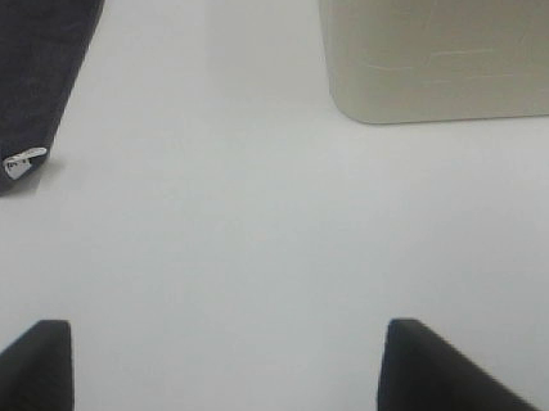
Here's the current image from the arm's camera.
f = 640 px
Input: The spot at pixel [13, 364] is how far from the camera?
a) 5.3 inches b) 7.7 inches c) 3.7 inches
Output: c) 3.7 inches
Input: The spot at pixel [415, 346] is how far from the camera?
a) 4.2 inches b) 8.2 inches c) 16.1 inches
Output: a) 4.2 inches
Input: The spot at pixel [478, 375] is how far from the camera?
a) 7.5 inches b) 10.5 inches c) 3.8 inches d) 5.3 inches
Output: c) 3.8 inches
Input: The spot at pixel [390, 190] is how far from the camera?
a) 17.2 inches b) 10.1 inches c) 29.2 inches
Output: a) 17.2 inches
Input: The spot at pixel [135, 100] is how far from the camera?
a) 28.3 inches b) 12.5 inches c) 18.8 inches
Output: c) 18.8 inches
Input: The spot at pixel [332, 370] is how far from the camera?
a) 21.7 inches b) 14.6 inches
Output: b) 14.6 inches
